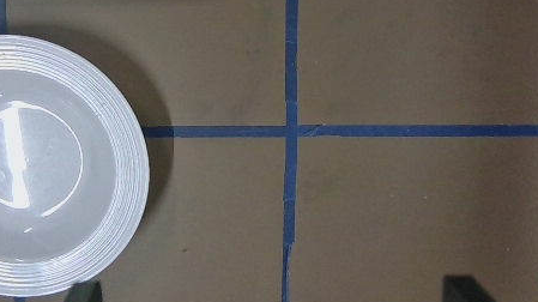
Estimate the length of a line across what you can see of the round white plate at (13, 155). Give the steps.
Actual span ≈ 22.4 cm
Edge pixels: (13, 36), (13, 295)
Span in pixels = 295 − 36 = 259 px
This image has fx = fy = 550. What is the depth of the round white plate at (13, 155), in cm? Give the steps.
Distance = focal length × actual span / span in pixels = 550 × 22.4 / 259 = 47.6 cm
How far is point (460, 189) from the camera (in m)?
0.485
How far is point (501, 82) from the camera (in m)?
0.468
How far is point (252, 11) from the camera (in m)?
0.460
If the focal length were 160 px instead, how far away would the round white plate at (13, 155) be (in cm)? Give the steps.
Distance = focal length × actual span / span in pixels = 160 × 22.4 / 259 = 13.8 cm
